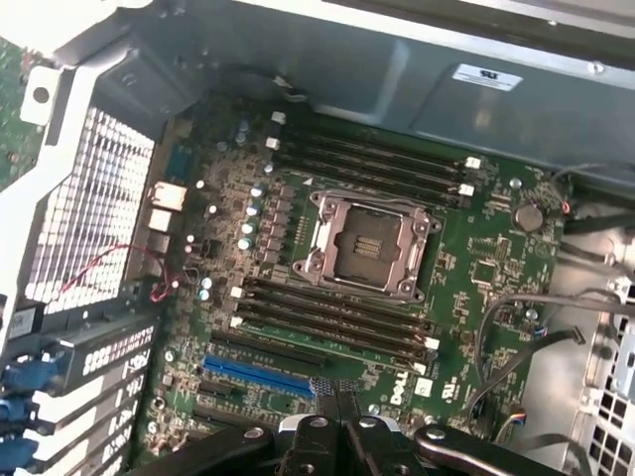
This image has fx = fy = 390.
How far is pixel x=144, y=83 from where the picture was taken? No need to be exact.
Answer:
about 213 mm
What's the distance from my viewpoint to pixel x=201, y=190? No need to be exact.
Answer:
about 313 mm
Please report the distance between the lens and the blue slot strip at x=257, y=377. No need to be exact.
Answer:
about 299 mm
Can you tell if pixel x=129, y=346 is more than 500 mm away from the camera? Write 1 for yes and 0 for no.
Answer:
0
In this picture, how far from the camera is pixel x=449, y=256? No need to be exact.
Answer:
about 304 mm
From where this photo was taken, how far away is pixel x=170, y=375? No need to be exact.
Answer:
about 311 mm
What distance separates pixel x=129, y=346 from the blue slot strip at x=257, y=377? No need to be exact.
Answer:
about 95 mm
